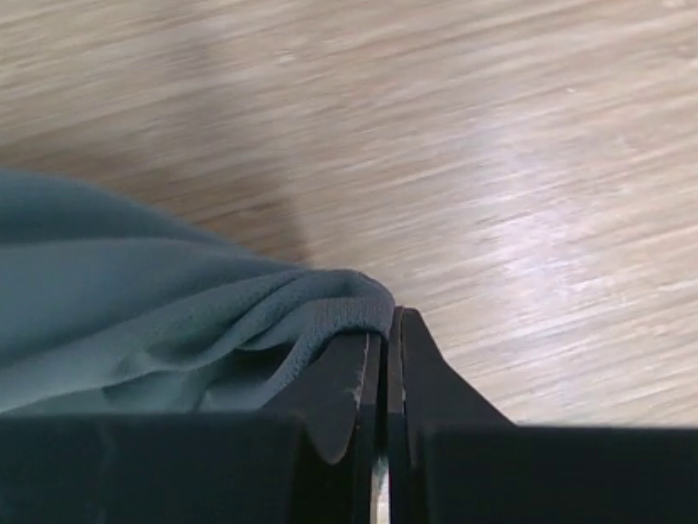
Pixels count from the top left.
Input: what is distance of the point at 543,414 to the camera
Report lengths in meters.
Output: 0.263 m
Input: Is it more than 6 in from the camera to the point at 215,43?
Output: yes
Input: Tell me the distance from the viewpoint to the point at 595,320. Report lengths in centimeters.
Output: 25.5 cm
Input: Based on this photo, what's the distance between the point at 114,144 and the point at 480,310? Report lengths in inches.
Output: 5.8 in
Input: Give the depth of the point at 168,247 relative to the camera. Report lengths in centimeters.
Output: 20.4 cm
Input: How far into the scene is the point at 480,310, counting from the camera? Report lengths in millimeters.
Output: 254 mm
